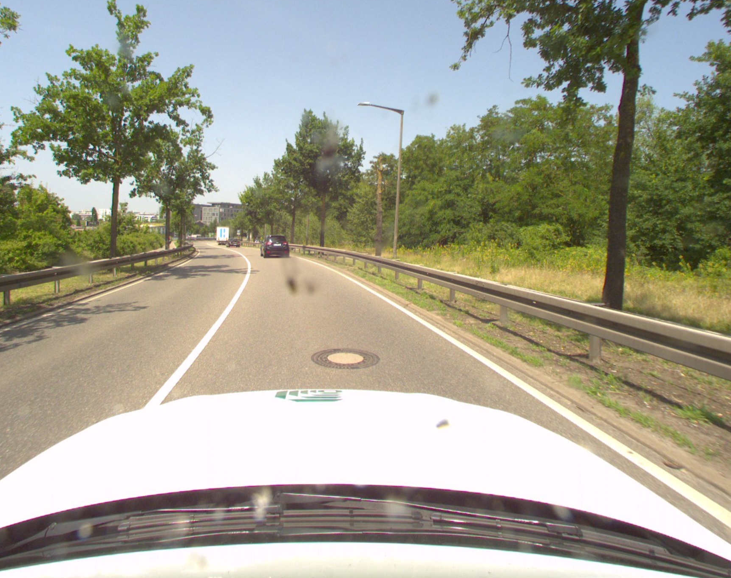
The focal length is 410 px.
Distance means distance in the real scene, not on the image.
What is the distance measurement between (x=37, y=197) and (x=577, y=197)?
31.8 metres

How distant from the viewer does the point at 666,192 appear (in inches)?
718

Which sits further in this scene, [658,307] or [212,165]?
[212,165]

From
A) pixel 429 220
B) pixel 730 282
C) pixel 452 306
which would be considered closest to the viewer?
pixel 452 306

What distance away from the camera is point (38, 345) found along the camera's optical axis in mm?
5456

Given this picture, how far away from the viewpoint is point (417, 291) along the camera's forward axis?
10.7m

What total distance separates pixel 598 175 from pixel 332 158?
18.1 meters

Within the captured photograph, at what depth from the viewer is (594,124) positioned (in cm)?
2671

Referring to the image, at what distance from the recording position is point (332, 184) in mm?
27569

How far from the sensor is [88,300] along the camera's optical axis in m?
9.35

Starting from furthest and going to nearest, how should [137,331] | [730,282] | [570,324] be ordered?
1. [730,282]
2. [137,331]
3. [570,324]

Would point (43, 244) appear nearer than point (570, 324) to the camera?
No

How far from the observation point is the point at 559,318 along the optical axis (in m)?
5.26

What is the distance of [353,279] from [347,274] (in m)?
1.91

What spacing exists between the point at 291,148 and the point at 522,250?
52.4 feet

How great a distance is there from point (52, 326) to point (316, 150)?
70.7 feet

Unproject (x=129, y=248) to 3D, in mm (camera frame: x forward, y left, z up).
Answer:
(27729, 17240, 2799)

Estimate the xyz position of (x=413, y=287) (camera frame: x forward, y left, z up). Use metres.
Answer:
(11.38, -1.19, 0.07)

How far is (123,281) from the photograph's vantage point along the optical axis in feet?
40.9

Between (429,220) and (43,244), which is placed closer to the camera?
(43,244)

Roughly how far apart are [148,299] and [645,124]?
32428 mm

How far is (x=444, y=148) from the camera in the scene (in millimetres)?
39065

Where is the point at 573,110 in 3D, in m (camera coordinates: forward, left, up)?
(5.95, -2.84, 2.46)
